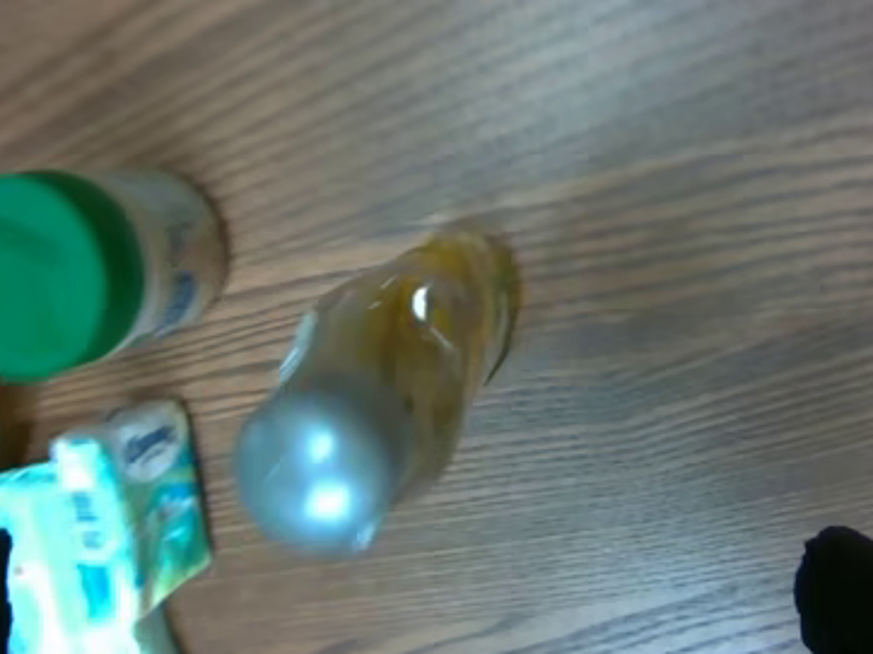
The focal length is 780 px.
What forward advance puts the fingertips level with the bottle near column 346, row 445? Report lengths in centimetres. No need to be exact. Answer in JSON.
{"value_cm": 4}

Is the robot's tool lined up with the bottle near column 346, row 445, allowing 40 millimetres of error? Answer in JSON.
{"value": true}

